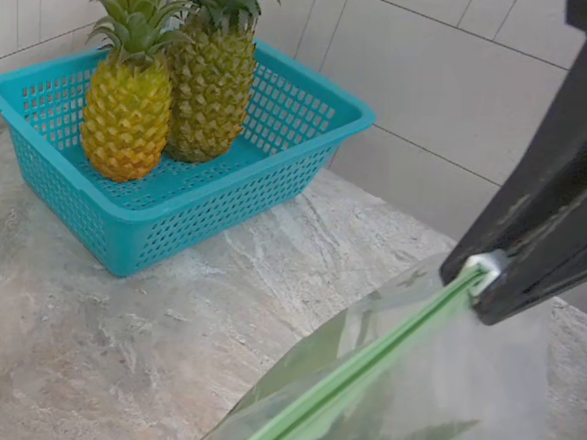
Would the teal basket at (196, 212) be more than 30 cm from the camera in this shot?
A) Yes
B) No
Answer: A)
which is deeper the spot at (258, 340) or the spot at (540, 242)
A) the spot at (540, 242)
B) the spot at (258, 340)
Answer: B)
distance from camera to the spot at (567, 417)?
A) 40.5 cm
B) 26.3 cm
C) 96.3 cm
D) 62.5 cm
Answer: D)
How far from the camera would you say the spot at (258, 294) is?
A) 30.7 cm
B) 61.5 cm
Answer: B)
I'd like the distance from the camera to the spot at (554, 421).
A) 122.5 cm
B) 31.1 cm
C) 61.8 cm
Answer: C)
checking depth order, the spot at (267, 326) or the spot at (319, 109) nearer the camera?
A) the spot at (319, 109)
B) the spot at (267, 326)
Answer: B)
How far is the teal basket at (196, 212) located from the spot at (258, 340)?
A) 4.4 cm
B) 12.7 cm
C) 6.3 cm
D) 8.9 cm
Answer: B)
